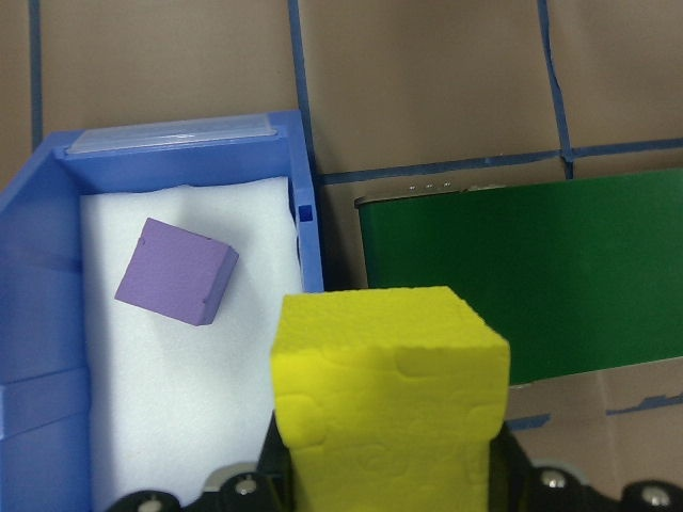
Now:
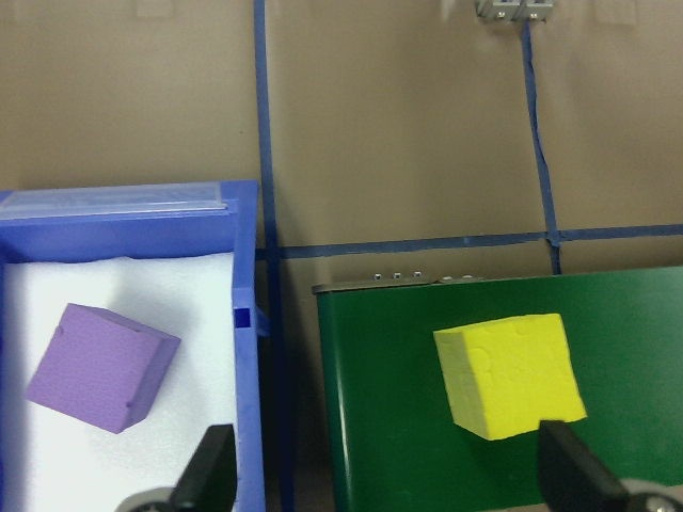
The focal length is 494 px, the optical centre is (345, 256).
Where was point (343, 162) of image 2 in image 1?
[371, 95]
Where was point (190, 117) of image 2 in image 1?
[230, 60]
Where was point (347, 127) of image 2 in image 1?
[373, 62]
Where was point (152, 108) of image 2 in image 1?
[195, 53]
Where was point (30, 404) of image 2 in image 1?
[114, 314]
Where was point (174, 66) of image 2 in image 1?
[212, 14]
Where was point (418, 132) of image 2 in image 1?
[440, 64]
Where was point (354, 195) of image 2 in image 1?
[384, 125]
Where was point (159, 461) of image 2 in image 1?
[228, 358]
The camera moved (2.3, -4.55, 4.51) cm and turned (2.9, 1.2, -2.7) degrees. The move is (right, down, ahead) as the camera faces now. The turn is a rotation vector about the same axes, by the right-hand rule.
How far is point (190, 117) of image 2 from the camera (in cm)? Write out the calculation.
In image 1: (230, 60)
Lens distortion: small
Without the rotation = (230, 60) rotated by (-2.9, -1.2, 2.7) degrees = (230, 82)
Disparity in x = 230 − 190 = 40 px
Pixels from centre = 230 − 345 = -115 px
Depth = (focal length × move right − pixels from centre × move ahead) / disparity = (494 × 2.3 − (-115) × 4.51) / 40 = (1136.2 − (-518.65)) / 40 = 1654.85 / 40 = 41.4 cm
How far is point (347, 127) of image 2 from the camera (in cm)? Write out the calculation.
In image 1: (373, 62)
Lens distortion: small
Without the rotation = (373, 62) rotated by (-2.9, -1.2, 2.7) degrees = (371, 92)
Disparity in y = 92 − 127 = -35 px
Pixels from centre = 92 − 256 = -164 px
Depth = (focal length × move down − pixels from centre × move ahead) / disparity = (494 × (-4.55) − (-164) × 4.51) / (-35) = (-2247.7 − (-739.64)) / (-35) = -1508.06 / (-35) = 43.1 cm
